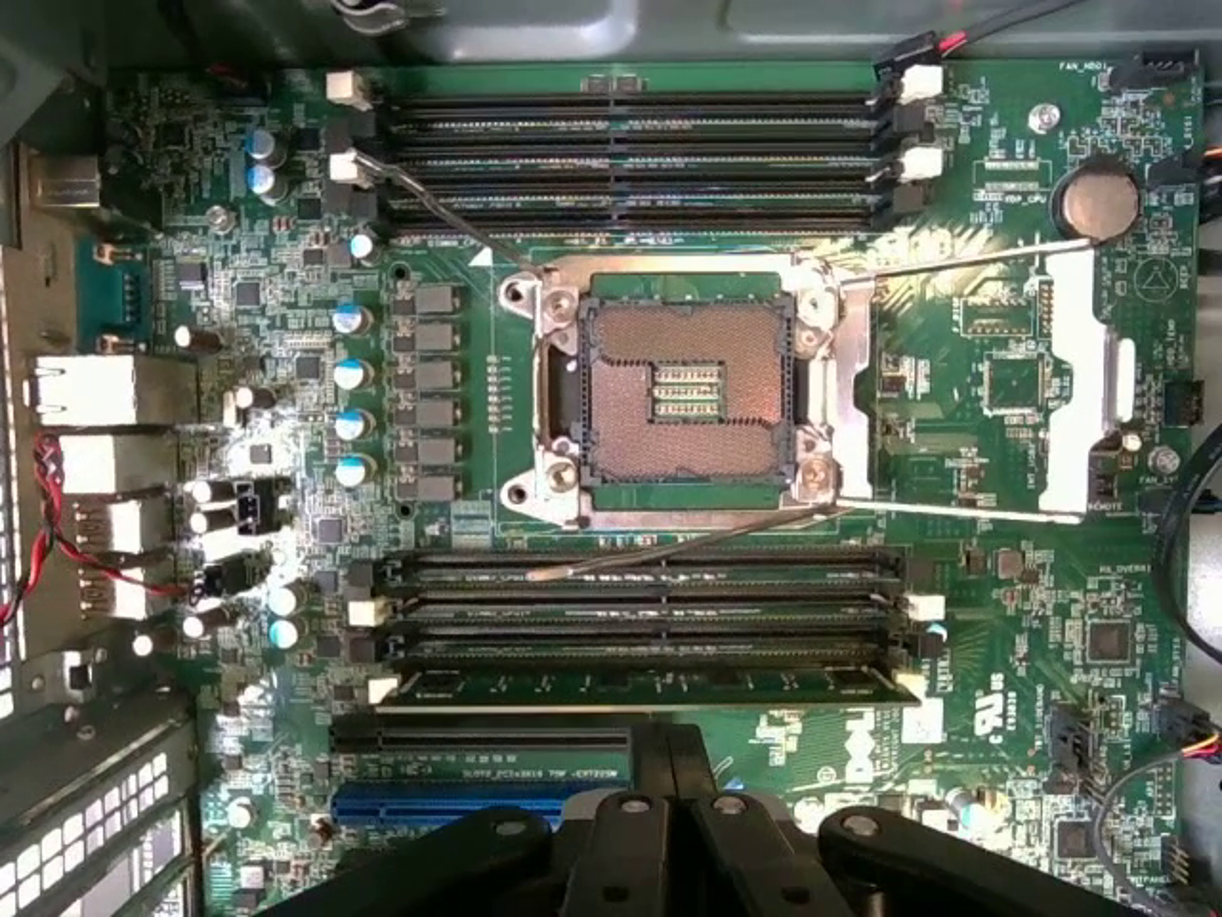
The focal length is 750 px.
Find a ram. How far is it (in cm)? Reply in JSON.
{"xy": [650, 682], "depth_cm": 20.0}
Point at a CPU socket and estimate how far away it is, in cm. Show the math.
Pixel: (686, 394)
Endpoints: (583, 390), (791, 390)
Apparent size = 791 − 583 = 208 px
Real size ≈ 5.8 cm
Depth = focal length × real size ÷ apparent size = 750 × 5.8 ÷ 208 = 20.9 cm
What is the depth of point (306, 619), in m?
0.215
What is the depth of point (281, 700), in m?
0.217
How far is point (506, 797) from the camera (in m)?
0.209
